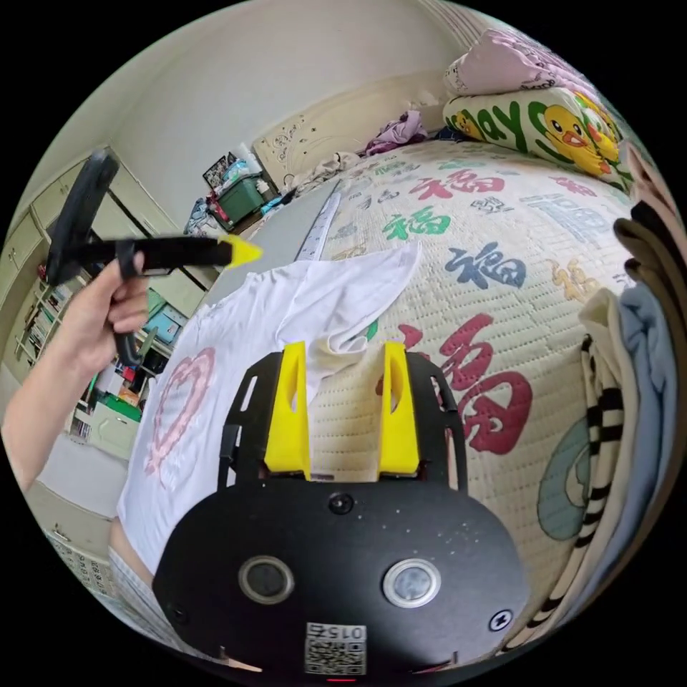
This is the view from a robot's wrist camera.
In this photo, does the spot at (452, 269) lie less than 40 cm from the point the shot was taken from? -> Yes
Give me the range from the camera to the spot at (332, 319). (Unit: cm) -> 23.3 cm
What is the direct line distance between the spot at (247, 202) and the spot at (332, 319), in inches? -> 74.3 in
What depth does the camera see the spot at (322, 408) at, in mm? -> 184 mm
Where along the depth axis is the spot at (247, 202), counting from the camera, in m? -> 1.371 m
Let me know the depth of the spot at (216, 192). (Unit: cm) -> 126.8 cm
